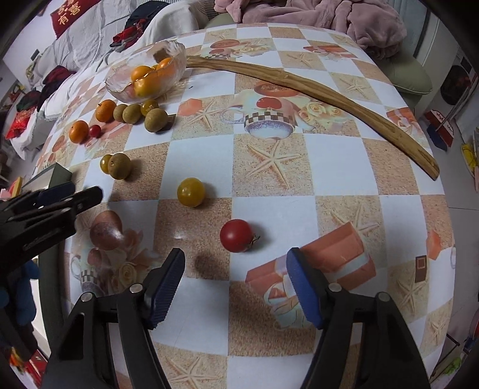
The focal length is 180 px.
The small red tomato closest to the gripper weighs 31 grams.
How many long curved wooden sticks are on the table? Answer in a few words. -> One wooden stick
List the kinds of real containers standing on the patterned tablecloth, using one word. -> Bowl
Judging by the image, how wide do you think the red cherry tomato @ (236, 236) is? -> 2.3 cm
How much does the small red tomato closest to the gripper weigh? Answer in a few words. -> 31 grams
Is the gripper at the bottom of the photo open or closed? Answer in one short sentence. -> The gripper is open.
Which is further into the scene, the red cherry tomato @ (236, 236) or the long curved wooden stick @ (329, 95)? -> the long curved wooden stick
